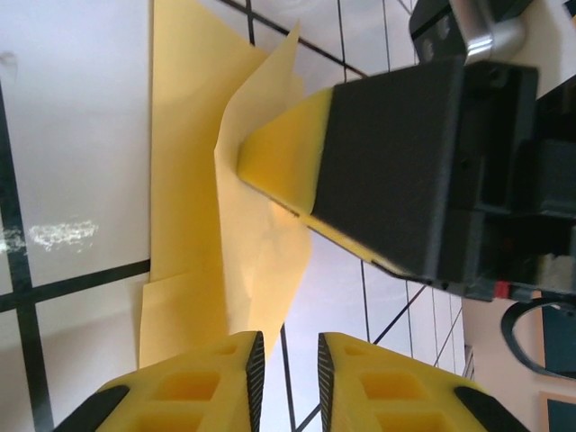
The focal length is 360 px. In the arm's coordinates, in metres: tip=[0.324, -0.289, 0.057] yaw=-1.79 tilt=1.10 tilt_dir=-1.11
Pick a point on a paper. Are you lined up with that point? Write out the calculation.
Paper: pixel (225, 279)
Spot straight below the gripper: (175, 330)
Offset right in the picture ~ 0.021 m
Offset up in the picture ~ 0.017 m
Picture right, in the arm's axes = (cos(yaw), sin(yaw)) = (cos(-1.79), sin(-1.79)) = (-0.217, -0.976)
Picture up, in the arm's axes = (-sin(yaw), cos(yaw)) = (0.976, -0.217)
Move = offset right * picture right + offset up * picture up = 0.021 * (-0.217, -0.976) + 0.017 * (0.976, -0.217) = (0.012, -0.024) m
New position = tip + move = (0.324, -0.289) + (0.012, -0.024) = (0.336, -0.313) m
Distance to move = sqrt(0.012**2 + (-0.024)**2) = 0.027 m
Lined up (within 0.02 m)? 0.027 >= 0.02, so no
